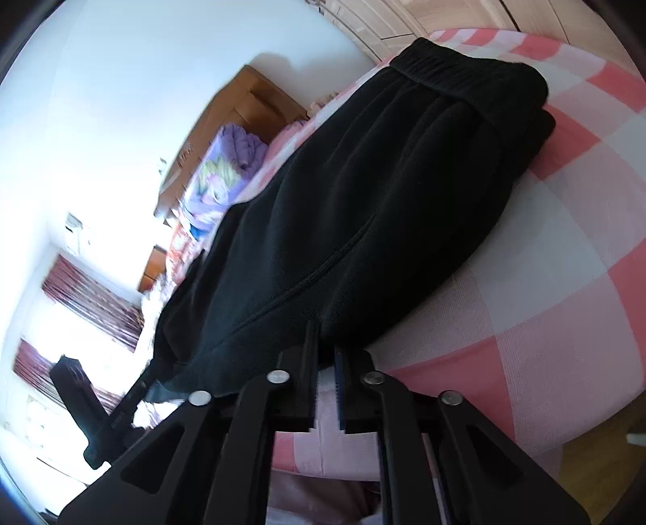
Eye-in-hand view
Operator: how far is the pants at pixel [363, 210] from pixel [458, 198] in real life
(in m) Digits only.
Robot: 0.054
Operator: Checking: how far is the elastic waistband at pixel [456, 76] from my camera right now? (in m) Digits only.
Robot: 0.091
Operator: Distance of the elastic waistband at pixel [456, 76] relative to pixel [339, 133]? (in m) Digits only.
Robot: 0.120
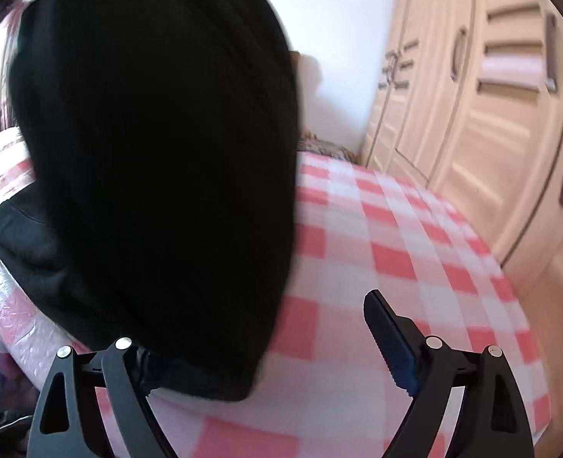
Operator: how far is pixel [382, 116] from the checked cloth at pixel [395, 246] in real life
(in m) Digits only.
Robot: 1.406
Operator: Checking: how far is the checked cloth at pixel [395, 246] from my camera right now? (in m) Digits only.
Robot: 0.300
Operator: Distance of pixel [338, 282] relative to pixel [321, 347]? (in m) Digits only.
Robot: 0.077
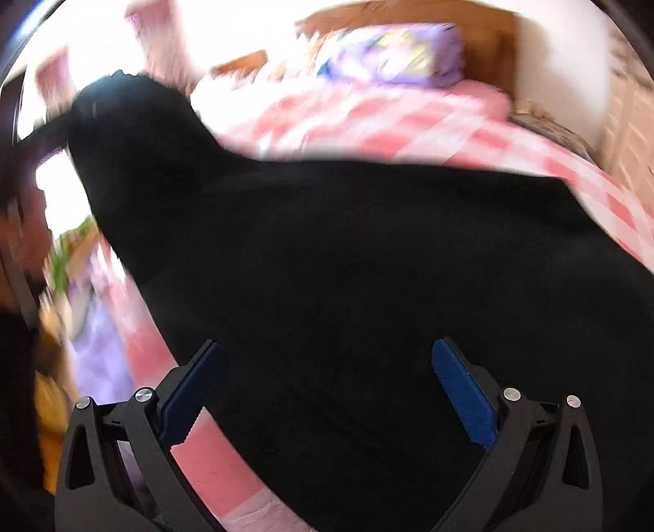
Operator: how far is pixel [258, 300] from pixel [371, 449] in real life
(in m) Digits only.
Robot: 0.135
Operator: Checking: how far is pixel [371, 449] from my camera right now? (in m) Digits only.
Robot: 0.118
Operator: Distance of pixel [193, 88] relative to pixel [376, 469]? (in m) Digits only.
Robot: 4.597
